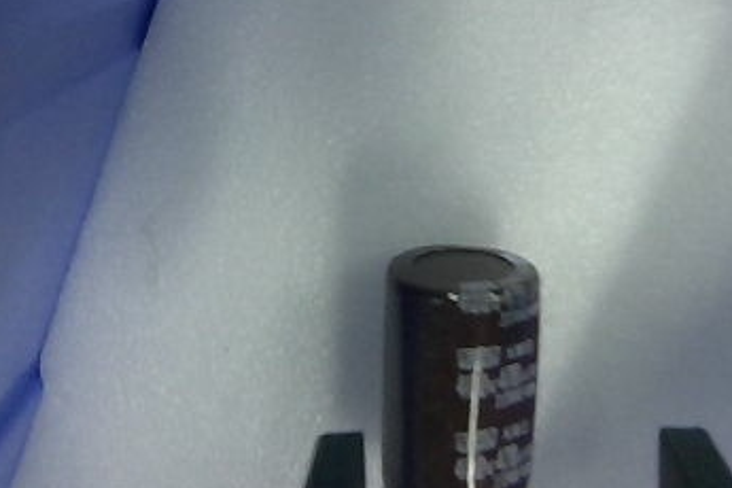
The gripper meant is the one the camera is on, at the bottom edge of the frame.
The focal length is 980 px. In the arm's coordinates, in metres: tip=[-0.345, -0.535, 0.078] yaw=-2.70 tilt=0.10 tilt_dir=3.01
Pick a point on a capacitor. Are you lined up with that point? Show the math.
Capacitor: pixel (463, 304)
Going straight down, the gripper lands at: (492, 419)
Gap right in the picture ≈ -0.005 m
Gap up in the picture ≈ 0.023 m
Picture right, in the arm's axes = (cos(yaw), sin(yaw)) = (cos(-2.70), sin(-2.70)) = (-0.904, -0.427)
Picture up, in the arm's axes = (-sin(yaw), cos(yaw)) = (0.427, -0.904)
Move = gap right × picture right + gap up × picture up = -0.005 × (-0.904, -0.427) + 0.023 × (0.427, -0.904) = (0.014, -0.019) m
New position = tip + move = (-0.345, -0.535) + (0.014, -0.019) = (-0.331, -0.554) m
Length of the move = √(0.014² + (-0.019)²) = 0.024 m
Lined up (within 0.02 m)? 0.024 ≥ 0.02, so no
